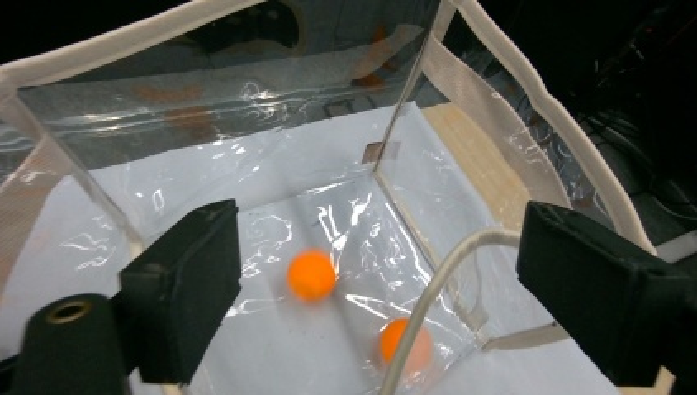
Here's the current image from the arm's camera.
Operator: Seen from the camera, which is farther off, the surface at (354, 42) or the surface at (455, 171)?
Robot: the surface at (455, 171)
Operator: Kindly provide the distance between the surface at (296, 220) and the surface at (613, 258).
Robot: 11.6 in
Operator: How far off is the surface at (455, 171) from the surface at (585, 55)?
Robot: 45.6 in
Operator: depth check: the surface at (359, 227) vs the surface at (223, 293), which is farther
Robot: the surface at (359, 227)
